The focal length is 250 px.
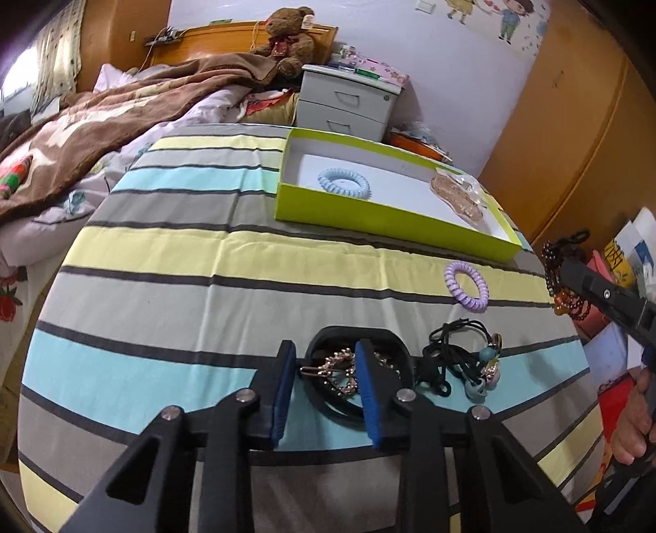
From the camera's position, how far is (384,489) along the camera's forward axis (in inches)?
3.78

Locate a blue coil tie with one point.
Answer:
(345, 185)

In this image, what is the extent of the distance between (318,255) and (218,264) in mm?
73

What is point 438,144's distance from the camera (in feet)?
3.94

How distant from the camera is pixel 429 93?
1002 mm

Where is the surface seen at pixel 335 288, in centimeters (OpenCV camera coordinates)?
(0.8, 0.5, 17.1)

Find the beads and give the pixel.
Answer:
[552,267]

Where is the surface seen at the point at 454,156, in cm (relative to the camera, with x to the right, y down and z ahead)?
(77.0, -74.4, 121.4)

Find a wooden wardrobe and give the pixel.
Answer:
(574,144)

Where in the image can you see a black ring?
(394,349)

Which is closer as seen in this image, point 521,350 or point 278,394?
point 278,394

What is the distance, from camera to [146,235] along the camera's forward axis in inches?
6.32

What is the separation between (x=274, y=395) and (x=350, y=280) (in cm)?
11.3

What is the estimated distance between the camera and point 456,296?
190 millimetres

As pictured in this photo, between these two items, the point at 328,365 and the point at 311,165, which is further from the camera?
the point at 311,165

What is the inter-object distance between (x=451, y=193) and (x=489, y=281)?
12.9cm

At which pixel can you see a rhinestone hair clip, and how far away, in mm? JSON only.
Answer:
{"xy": [336, 371], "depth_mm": 128}

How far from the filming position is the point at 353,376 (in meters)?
0.13

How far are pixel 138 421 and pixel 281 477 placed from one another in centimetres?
7.8

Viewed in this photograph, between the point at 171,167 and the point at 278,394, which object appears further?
the point at 171,167

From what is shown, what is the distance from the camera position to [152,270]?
5.70 inches

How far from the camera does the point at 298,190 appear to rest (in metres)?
0.18

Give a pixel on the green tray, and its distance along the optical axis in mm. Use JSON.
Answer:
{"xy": [390, 222], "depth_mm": 203}
